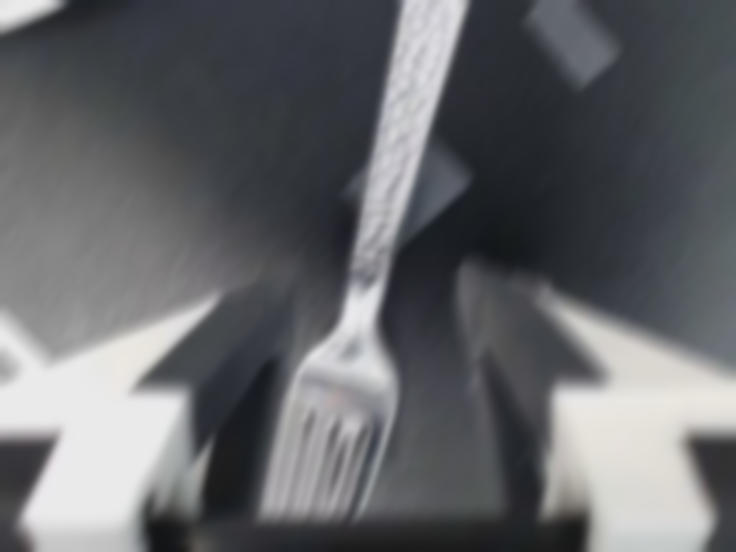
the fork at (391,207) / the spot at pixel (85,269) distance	8.0 cm
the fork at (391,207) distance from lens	16.5 cm
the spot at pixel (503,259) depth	16.5 cm
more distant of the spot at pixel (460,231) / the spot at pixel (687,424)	The spot at pixel (460,231)
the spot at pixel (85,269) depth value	18.5 cm
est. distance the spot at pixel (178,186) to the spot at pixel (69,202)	3.0 cm
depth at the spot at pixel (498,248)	16.4 cm
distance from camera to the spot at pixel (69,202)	18.0 cm
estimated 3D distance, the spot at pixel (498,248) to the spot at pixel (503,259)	0.3 cm
